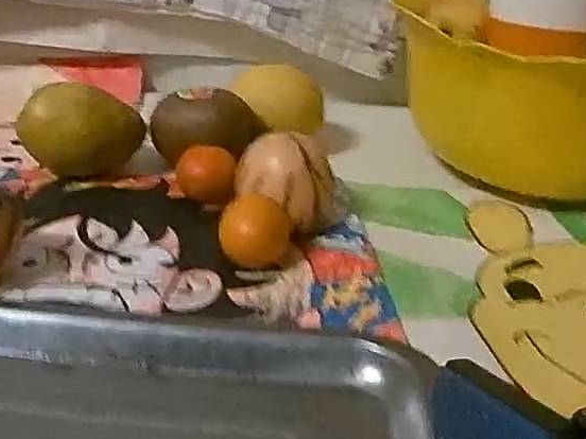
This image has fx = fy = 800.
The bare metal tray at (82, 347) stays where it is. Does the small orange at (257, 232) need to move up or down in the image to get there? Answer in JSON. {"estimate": "down"}
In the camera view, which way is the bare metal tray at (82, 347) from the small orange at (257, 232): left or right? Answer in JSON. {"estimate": "left"}
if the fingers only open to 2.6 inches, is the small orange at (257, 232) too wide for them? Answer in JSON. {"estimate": false}
